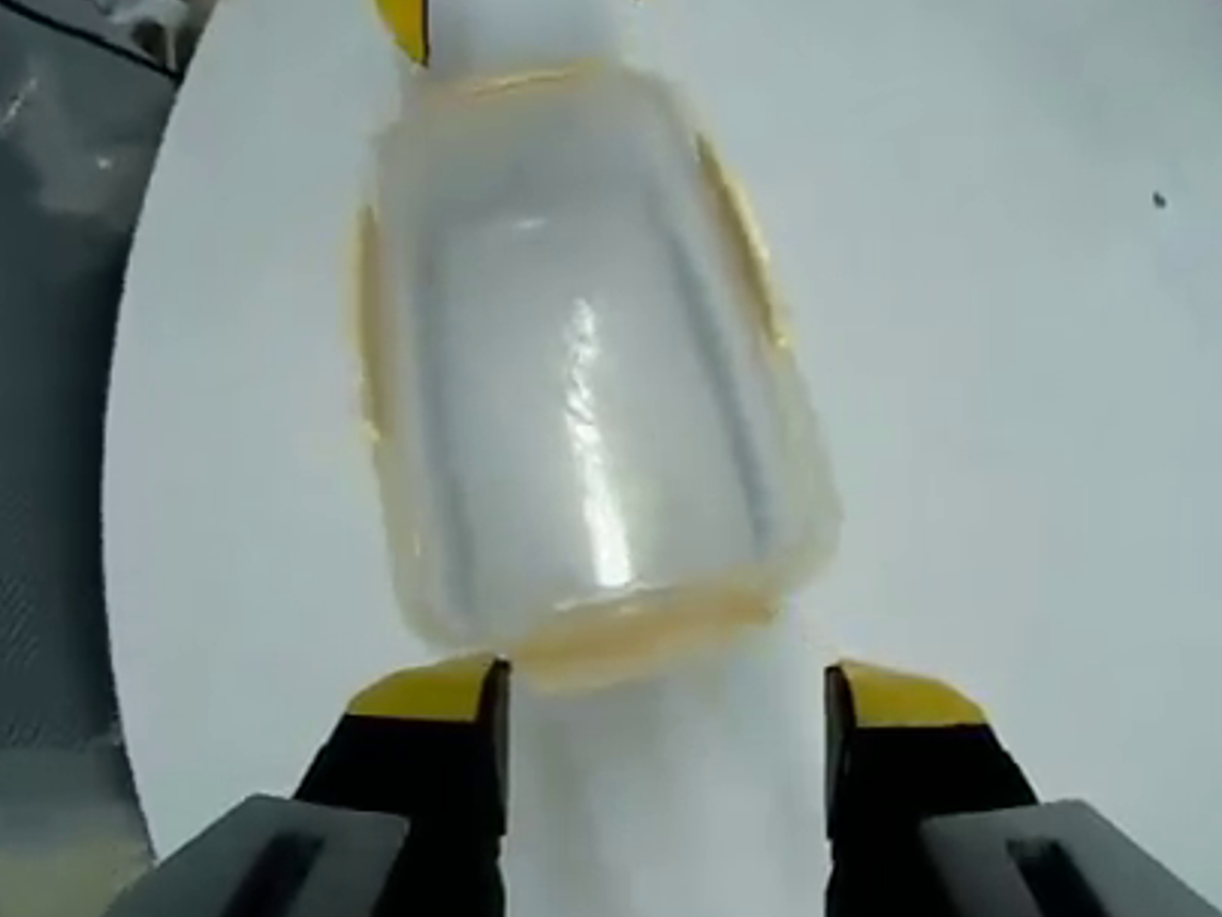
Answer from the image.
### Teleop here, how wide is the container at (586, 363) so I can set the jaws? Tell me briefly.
Just about 16.1cm.

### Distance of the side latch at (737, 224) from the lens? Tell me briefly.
Depth: 25.9cm.

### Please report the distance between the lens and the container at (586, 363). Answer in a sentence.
It's roughly 23.1cm from the lens.

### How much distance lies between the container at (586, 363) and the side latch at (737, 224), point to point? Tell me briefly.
Just about 8.8cm.

